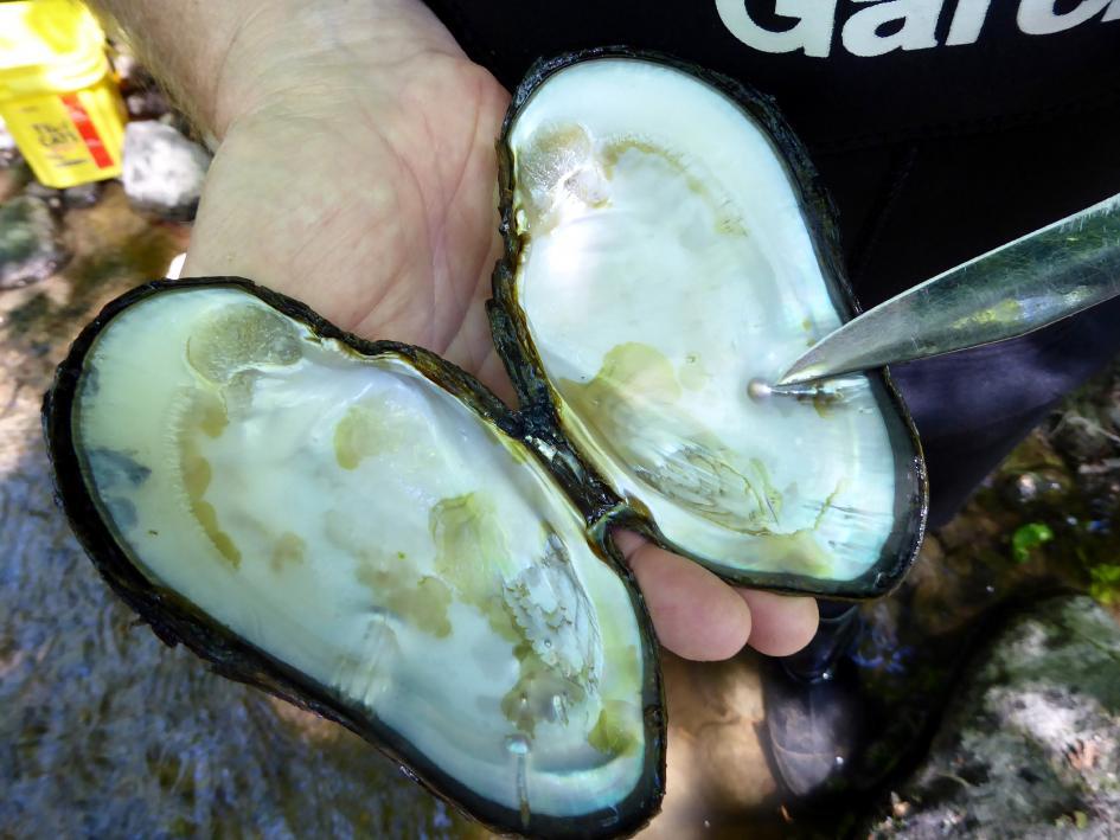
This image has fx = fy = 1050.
The camera sees the open freshwater mussel at a depth of 0.190m.
From the viewpoint, point [994, 364] is farther than the mussel shell half at [261, 653] by approximately 0.084m.
The photo places point [625, 472] at a depth of 0.196m.
The range from the camera to point [685, 110] is 0.193m.
